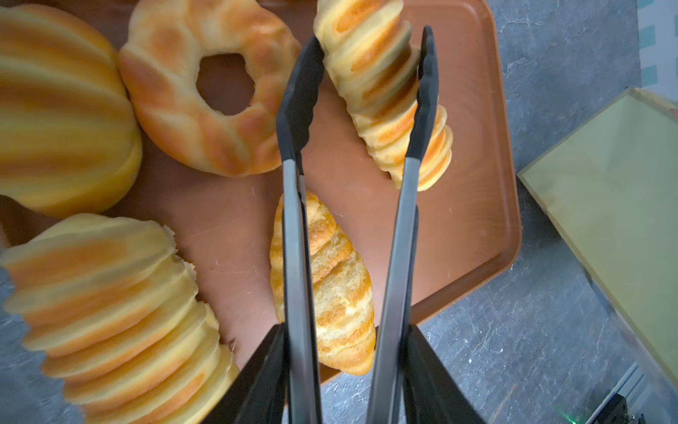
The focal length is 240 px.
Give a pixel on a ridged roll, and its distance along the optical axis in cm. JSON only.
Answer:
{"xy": [378, 84], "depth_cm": 15.0}

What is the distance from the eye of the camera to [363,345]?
0.549ft

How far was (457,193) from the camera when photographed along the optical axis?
24.3 cm

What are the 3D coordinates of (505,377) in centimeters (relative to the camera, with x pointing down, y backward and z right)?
(20.0, -29.4, 20.0)

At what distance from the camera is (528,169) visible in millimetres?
267

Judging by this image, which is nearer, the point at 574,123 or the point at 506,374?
the point at 506,374

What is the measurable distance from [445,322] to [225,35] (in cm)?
29.5

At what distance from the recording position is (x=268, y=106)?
149 millimetres

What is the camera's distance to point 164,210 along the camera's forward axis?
14.8 centimetres

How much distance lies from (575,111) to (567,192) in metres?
0.170

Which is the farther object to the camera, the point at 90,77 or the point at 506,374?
the point at 506,374

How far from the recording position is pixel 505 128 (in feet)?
0.828

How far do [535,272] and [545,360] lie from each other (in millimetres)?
122

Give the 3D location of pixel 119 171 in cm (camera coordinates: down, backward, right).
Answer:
(-1.6, -12.4, -11.8)

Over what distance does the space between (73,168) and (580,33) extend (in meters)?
0.531

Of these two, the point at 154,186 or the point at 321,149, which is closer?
the point at 154,186

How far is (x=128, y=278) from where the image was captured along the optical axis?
11.2cm

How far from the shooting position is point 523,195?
0.951 feet
